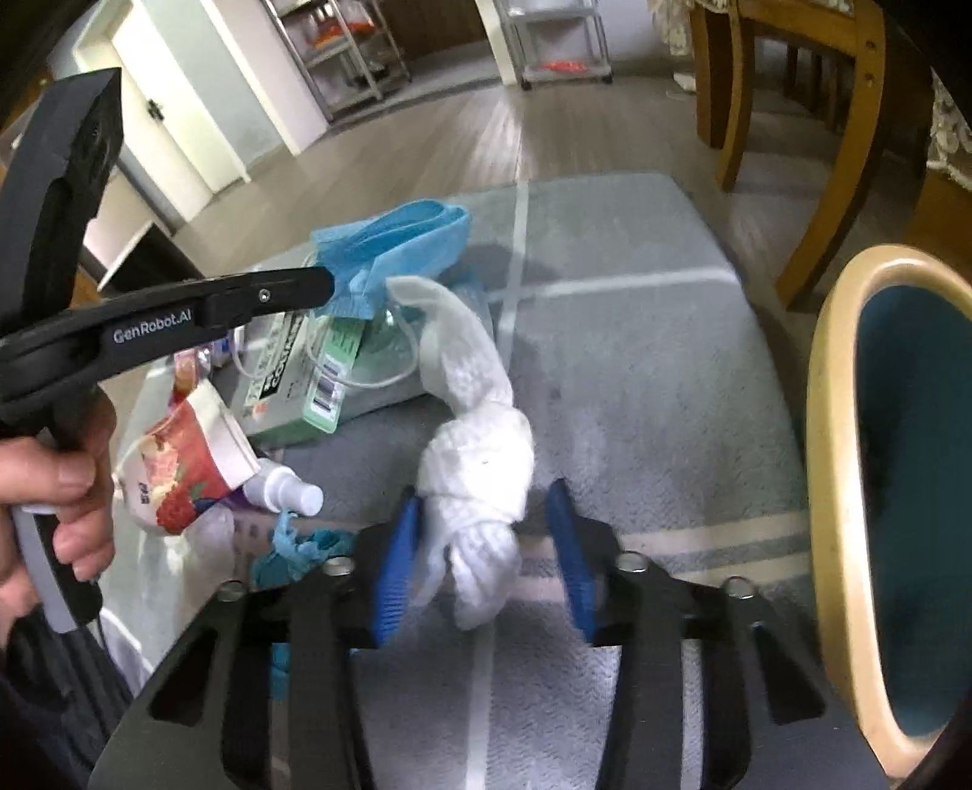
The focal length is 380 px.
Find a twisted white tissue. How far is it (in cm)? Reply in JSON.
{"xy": [474, 426], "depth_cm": 11.9}
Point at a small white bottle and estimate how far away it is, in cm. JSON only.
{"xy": [286, 490], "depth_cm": 13.8}
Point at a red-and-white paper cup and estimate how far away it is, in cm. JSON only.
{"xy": [183, 468], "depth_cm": 13.1}
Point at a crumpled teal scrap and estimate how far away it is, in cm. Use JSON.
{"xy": [298, 550], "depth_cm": 10.8}
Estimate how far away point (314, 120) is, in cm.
148.5
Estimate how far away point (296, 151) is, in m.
1.45
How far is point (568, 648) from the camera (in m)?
0.10
